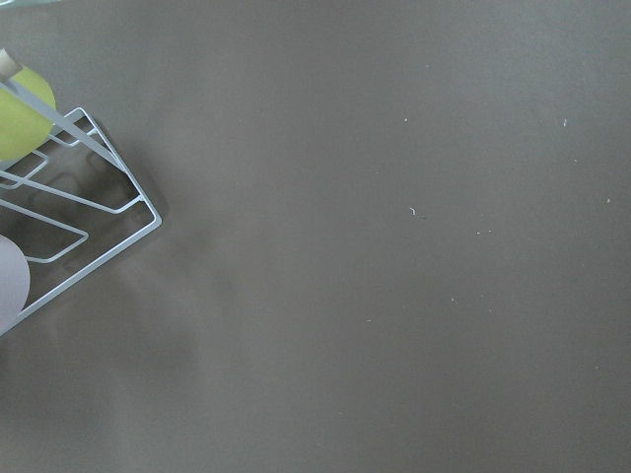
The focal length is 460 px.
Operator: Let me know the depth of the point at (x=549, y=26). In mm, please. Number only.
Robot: 443
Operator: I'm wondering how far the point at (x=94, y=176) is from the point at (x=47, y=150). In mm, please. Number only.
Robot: 52
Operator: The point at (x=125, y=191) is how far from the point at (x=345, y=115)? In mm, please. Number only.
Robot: 213
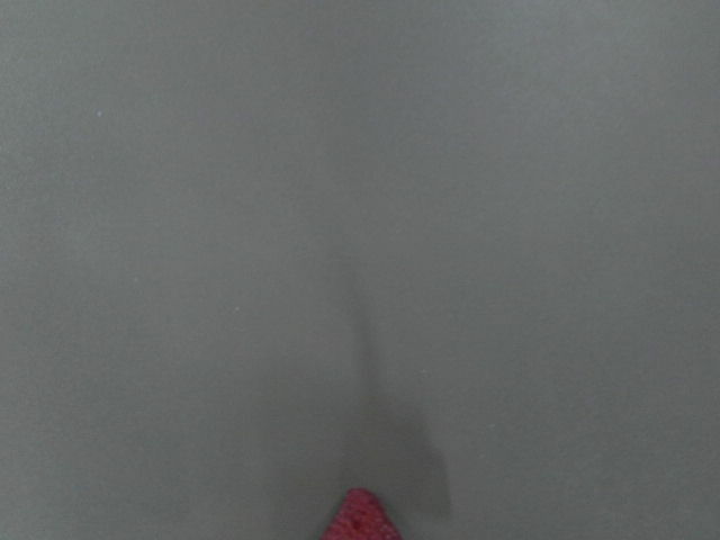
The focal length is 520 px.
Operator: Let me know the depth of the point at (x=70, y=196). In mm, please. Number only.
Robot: 195
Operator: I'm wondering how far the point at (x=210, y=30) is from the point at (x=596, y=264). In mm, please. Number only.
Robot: 174
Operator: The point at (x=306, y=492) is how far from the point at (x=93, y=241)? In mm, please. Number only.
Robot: 118
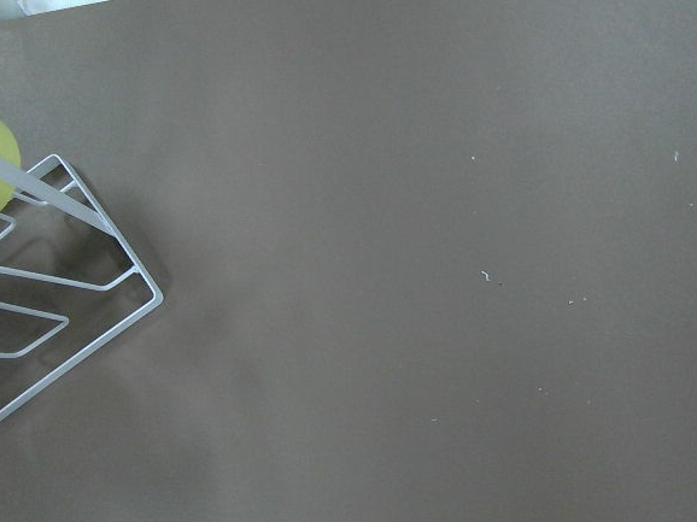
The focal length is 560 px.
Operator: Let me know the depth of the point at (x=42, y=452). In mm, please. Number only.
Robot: 377
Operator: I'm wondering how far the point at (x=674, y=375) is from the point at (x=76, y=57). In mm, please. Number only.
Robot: 491
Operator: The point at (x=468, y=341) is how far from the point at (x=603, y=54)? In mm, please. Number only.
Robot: 241
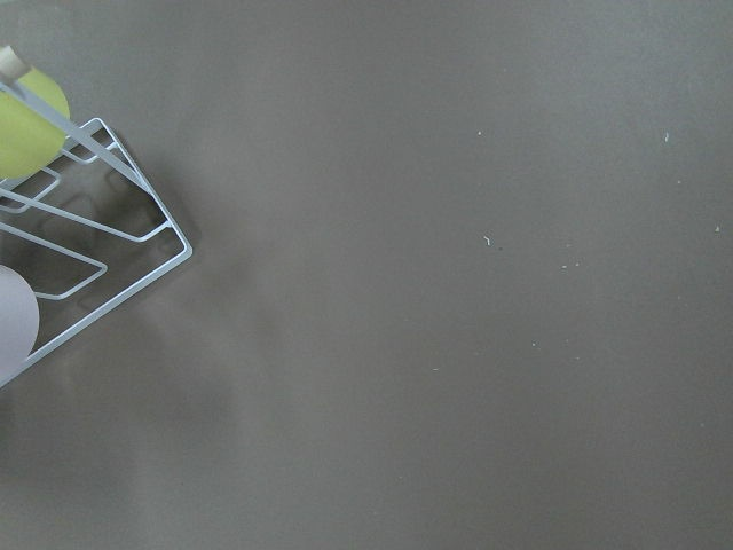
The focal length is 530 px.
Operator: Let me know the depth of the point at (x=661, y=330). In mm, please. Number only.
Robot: 396
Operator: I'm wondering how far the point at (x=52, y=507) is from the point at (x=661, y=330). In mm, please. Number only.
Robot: 462
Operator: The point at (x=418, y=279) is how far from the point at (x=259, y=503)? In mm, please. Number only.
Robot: 199
